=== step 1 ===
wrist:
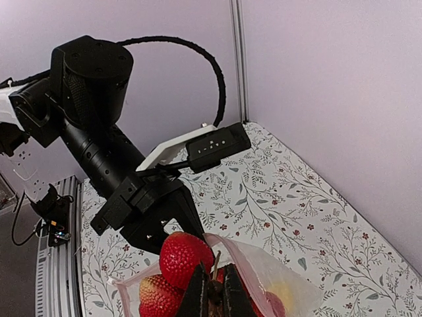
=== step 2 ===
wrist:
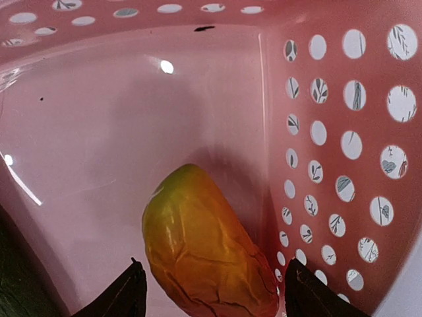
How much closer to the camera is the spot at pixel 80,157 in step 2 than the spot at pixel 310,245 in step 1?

0.361 meters

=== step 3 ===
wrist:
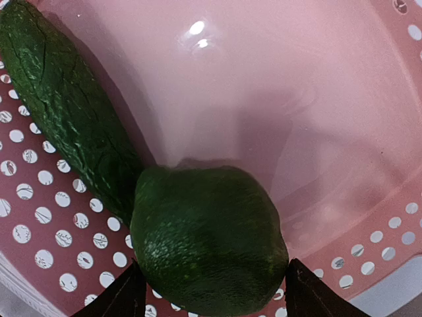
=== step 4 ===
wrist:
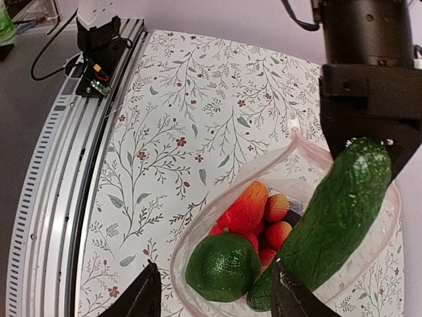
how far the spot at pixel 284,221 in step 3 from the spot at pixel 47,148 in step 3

0.146 meters

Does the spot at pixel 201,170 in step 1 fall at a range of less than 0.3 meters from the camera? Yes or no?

yes

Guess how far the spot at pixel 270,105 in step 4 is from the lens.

0.492 meters

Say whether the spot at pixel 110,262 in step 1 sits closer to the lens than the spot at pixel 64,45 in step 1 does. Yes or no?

no

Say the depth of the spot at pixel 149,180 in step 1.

0.166 meters

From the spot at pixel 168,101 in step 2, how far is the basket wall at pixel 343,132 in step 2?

0.068 meters

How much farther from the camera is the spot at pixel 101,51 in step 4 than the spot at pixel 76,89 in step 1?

0.252 meters

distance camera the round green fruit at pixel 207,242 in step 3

0.077 meters

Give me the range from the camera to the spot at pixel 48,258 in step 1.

0.473 meters

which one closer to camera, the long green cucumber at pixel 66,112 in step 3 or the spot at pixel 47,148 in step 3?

the long green cucumber at pixel 66,112 in step 3

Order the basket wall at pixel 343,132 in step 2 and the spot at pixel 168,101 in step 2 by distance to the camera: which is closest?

the basket wall at pixel 343,132 in step 2

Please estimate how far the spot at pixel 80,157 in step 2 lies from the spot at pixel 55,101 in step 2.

0.027 meters

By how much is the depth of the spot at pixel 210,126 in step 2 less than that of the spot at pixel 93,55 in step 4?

0.280 meters

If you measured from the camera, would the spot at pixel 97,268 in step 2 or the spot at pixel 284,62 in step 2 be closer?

the spot at pixel 284,62 in step 2

